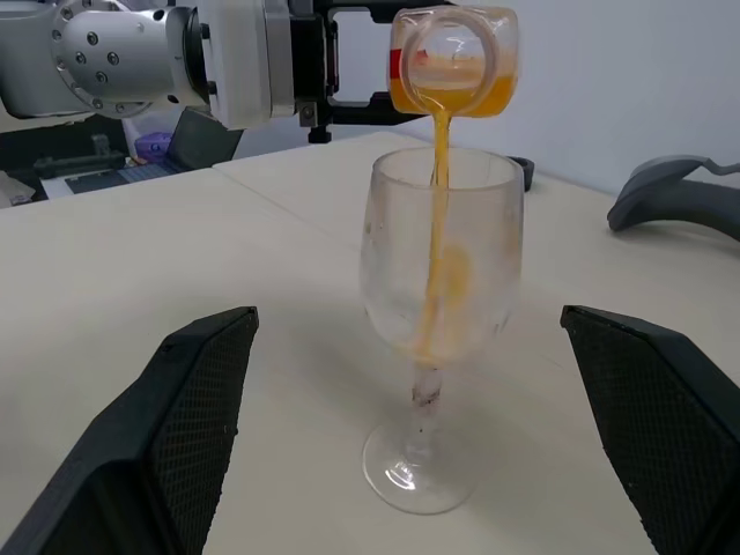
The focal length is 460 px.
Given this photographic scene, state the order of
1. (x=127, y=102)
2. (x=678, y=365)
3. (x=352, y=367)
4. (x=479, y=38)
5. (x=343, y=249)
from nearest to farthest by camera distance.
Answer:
1. (x=678, y=365)
2. (x=479, y=38)
3. (x=127, y=102)
4. (x=352, y=367)
5. (x=343, y=249)

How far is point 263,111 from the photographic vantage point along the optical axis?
18.4 centimetres

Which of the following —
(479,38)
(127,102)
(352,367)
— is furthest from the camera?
(352,367)

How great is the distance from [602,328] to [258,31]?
0.519 ft

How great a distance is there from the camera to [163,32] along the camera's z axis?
0.693 ft

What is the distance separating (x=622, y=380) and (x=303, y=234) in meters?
0.466

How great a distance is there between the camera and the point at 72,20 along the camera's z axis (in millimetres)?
220

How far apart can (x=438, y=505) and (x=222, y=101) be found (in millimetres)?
230

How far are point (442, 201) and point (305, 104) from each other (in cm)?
9.1

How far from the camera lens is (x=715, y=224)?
0.473 metres

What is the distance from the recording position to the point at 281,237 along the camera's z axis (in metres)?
0.520

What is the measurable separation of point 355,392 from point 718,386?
0.266 meters

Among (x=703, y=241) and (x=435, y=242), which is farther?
(x=703, y=241)

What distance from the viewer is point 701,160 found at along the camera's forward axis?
46.8 cm

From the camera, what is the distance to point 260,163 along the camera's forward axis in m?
0.740

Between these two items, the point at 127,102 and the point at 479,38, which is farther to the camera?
the point at 127,102

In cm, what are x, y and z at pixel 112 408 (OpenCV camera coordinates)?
(-3.5, 1.8, 6.2)

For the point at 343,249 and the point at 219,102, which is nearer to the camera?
the point at 219,102

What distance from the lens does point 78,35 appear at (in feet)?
0.718

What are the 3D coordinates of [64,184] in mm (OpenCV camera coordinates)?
(-608, -188, 913)

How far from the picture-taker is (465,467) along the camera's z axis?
0.269 meters

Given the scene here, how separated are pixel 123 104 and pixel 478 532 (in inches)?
11.60

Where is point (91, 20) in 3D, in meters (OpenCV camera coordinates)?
(-0.132, -0.124, 0.218)
